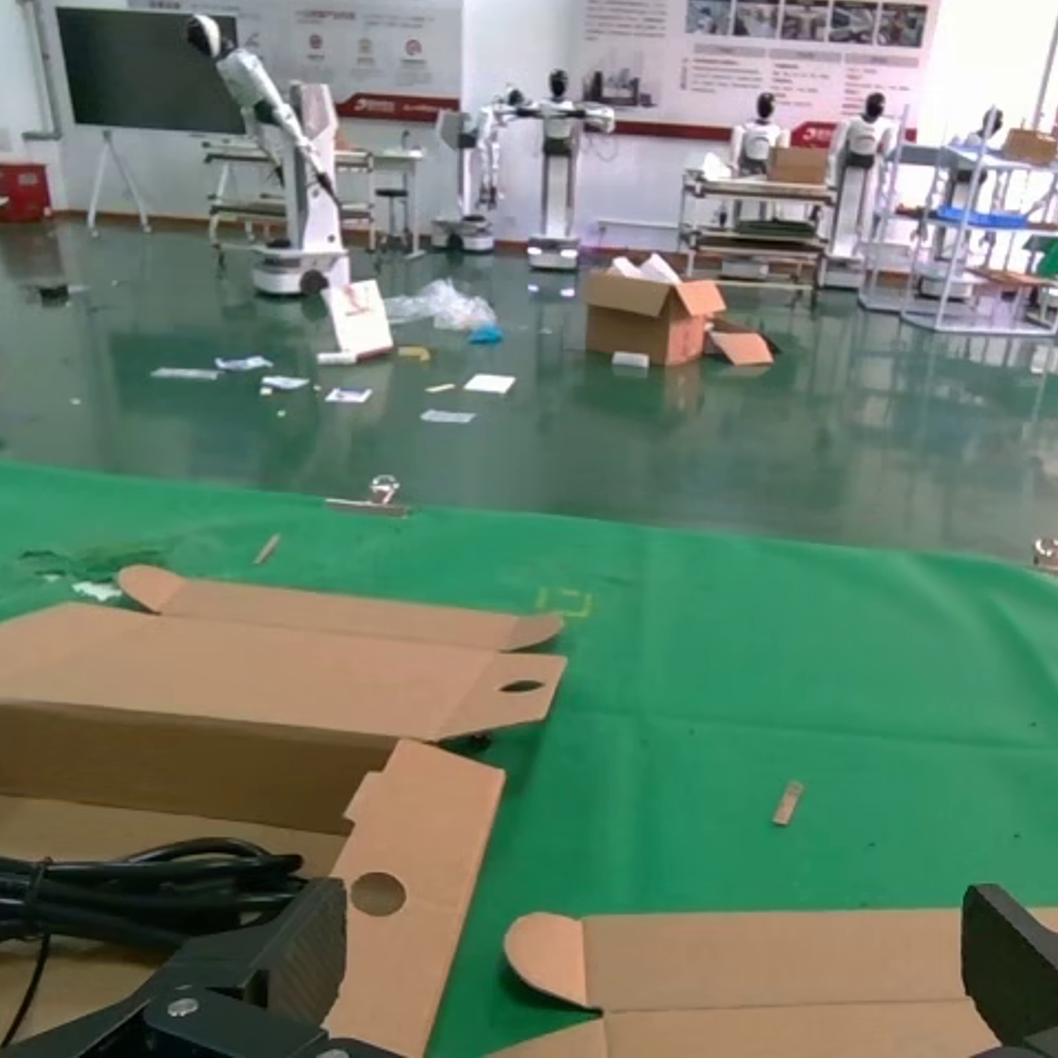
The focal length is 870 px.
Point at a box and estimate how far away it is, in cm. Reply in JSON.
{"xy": [639, 316], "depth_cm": 412.1}
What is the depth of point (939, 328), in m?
5.018
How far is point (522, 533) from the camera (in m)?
0.736
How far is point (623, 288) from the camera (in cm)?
410.4
